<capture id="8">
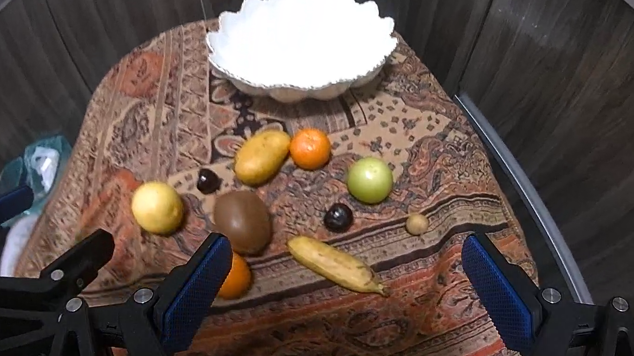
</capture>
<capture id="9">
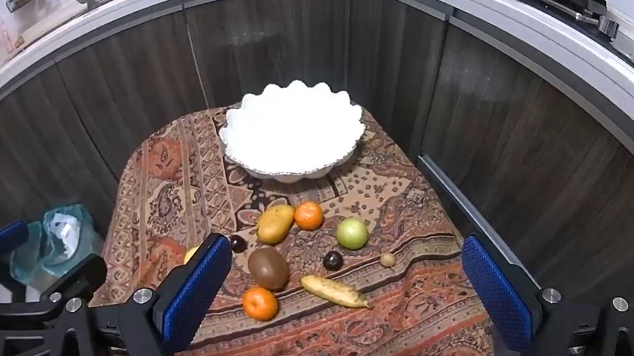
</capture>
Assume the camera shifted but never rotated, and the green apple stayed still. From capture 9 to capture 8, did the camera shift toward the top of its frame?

No

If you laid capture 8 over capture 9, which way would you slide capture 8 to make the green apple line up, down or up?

Down

